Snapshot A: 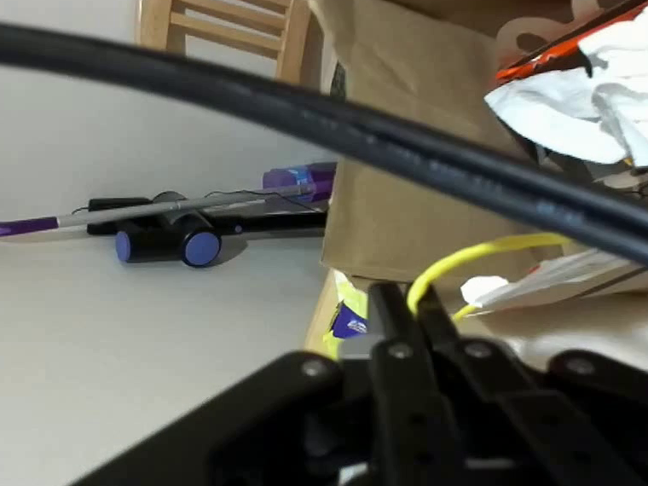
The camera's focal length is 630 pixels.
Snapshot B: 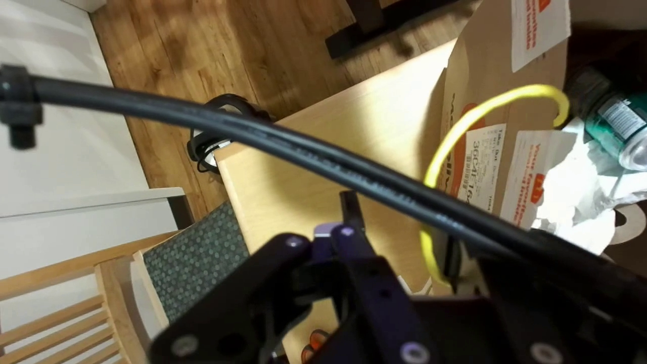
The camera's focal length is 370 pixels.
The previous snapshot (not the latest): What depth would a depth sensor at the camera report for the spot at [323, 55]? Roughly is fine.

I'd say 1.5 meters.

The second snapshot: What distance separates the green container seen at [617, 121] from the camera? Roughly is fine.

I'd estimate 0.3 meters.

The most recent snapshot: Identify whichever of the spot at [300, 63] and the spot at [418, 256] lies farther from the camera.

The spot at [300, 63].

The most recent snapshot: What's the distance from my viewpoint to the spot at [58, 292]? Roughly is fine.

1.0 meters from the camera.

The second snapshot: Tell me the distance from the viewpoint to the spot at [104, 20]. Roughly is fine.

1.7 meters or so.

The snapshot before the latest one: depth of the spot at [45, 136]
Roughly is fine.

Around 1.2 meters.

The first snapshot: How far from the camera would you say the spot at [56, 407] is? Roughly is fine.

That's 0.9 meters.

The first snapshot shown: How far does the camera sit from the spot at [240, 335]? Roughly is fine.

1.2 meters from the camera.

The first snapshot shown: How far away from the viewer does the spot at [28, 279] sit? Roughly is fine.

1.2 meters.

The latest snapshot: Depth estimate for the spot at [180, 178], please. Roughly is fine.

The depth is 1.6 meters.

